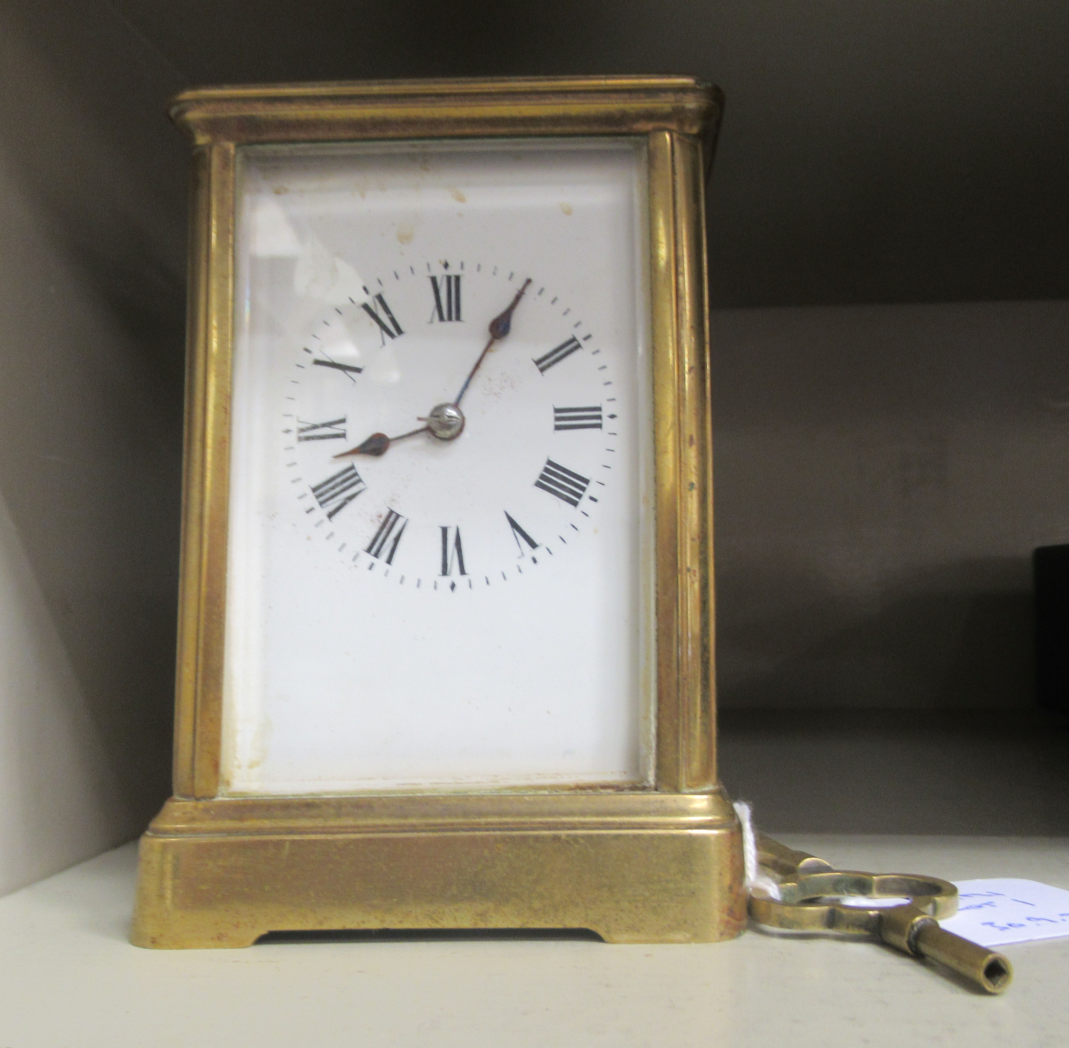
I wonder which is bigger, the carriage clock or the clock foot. Looks like the carriage clock.
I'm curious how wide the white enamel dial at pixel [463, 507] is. 5.7cm or so.
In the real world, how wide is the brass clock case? About 6.9cm across.
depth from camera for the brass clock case It's about 20.3cm away.
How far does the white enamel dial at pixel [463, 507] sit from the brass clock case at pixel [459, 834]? Around 4.4cm.
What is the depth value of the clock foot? Maybe 20.2cm.
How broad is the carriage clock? Roughly 7.2cm.
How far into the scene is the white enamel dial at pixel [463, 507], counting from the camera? Approximately 21.6cm.
